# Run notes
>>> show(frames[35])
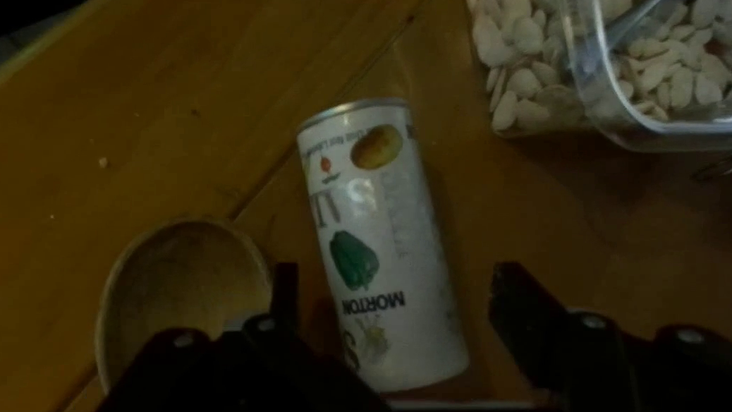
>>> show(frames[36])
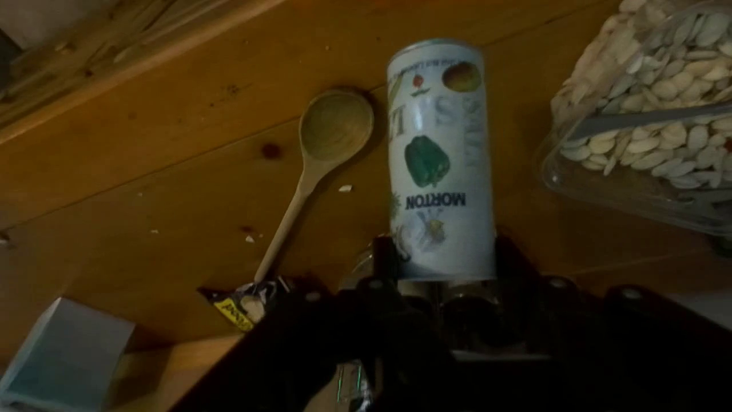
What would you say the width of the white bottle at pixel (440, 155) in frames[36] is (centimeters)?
Roughly 3.7 cm.

